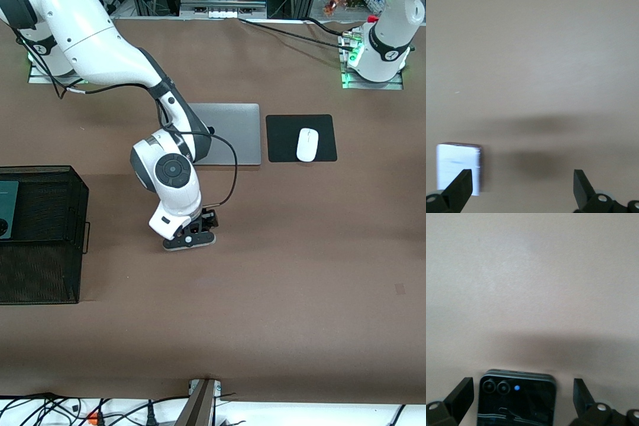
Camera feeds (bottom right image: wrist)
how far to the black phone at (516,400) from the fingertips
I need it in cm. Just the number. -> 1.7
